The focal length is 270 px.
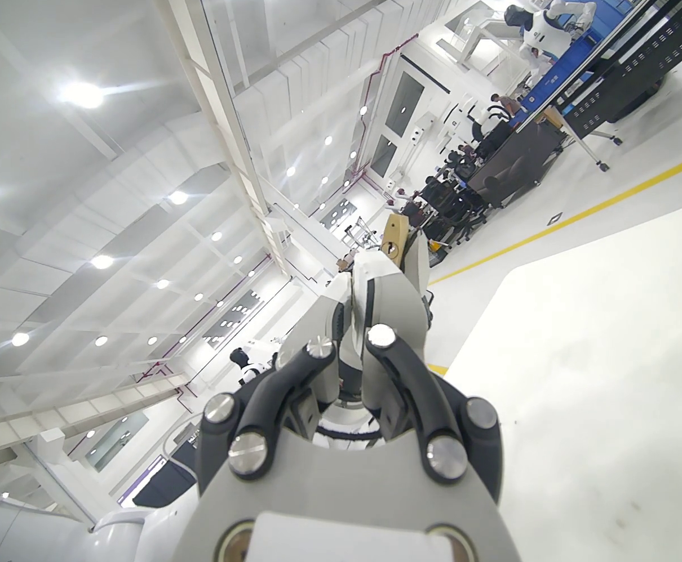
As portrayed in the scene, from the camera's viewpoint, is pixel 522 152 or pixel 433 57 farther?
pixel 433 57

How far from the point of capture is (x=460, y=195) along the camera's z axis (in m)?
4.023

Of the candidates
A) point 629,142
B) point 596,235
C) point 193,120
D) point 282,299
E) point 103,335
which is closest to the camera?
point 596,235

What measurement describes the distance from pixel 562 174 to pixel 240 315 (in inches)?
239.21

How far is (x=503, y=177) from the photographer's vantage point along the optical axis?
333.9 cm

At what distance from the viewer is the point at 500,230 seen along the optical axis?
3.079m

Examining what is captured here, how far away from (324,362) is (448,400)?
0.037 meters

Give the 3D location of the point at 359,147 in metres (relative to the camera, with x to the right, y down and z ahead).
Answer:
(0.472, -3.056, 5.930)

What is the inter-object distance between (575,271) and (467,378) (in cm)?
25.4

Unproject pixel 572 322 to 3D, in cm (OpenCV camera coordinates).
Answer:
(32.6, 5.8, 36.5)

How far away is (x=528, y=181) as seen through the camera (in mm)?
3152

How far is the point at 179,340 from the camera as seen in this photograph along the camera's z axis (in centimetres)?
585.1

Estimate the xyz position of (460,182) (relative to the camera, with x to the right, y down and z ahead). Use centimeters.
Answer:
(184.9, -152.6, 401.5)

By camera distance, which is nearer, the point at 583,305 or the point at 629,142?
the point at 583,305

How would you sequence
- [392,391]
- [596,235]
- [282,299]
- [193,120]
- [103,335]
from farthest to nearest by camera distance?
[282,299]
[103,335]
[193,120]
[596,235]
[392,391]

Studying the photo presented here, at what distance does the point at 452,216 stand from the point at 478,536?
4477 millimetres

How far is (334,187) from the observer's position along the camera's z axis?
19.998 ft

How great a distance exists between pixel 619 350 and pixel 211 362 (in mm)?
6632

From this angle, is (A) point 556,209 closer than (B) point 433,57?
Yes

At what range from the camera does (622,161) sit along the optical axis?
5.837 feet

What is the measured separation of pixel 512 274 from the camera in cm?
59.9

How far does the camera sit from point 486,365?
1.529 ft

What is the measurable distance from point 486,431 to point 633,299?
0.398 metres
